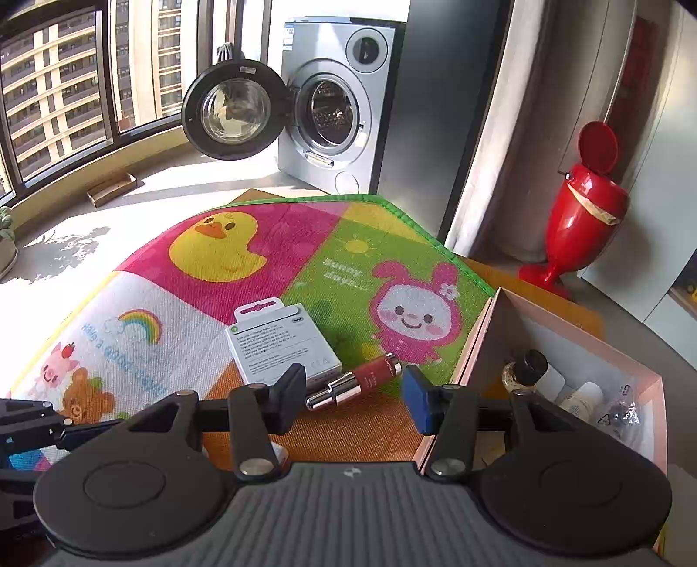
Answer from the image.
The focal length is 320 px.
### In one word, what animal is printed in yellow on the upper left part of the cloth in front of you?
Duck

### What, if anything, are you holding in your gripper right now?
Nothing

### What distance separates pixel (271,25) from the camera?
~116.3 cm

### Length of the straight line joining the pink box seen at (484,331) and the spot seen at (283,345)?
~14.4 cm

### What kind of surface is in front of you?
A table with a colorful cartoon-print cloth

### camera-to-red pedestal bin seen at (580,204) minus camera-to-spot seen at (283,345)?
~58.2 cm

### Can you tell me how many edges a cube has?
A cube has twelve edges.

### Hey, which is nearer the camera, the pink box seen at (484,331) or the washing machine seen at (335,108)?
the pink box

